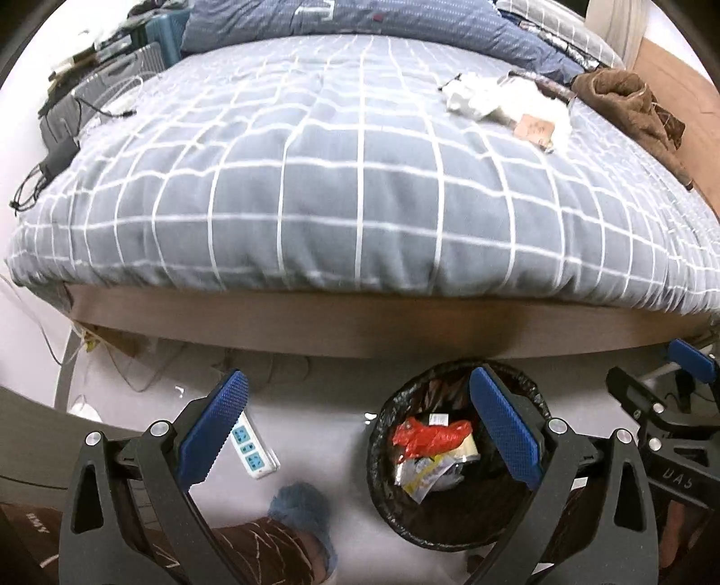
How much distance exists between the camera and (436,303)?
0.227 meters

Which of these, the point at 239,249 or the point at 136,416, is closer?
the point at 239,249

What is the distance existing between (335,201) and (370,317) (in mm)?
126

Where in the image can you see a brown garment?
[630,99]

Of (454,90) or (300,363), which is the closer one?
(454,90)

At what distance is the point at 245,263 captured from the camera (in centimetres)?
16.9

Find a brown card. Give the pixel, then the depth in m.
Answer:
(533,128), 0.179 m

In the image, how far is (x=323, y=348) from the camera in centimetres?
33.5

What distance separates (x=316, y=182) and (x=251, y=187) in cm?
4.2

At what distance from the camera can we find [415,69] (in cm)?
29.0

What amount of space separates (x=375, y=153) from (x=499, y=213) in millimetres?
86

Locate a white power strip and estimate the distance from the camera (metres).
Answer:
(252, 450), 0.485 metres

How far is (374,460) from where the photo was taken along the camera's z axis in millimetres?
296

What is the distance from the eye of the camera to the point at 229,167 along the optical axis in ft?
0.514

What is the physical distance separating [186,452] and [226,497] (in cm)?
61.1

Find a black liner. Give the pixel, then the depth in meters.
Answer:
(383, 455), 0.305 meters

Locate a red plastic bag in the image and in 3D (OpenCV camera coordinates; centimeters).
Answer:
(428, 435), at (12.3, 24.1, 42.3)

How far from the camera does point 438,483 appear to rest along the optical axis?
0.437 m

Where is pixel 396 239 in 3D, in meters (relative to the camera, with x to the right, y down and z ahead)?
(0.023, -0.033, 0.158)

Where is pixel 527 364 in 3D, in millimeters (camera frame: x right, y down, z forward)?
(443, 178, 608)

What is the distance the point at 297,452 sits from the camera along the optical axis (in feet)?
1.683

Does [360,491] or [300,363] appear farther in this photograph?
[300,363]

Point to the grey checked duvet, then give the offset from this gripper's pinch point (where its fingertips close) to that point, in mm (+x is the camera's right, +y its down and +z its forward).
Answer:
(360, 180), offset (2, -102, 22)
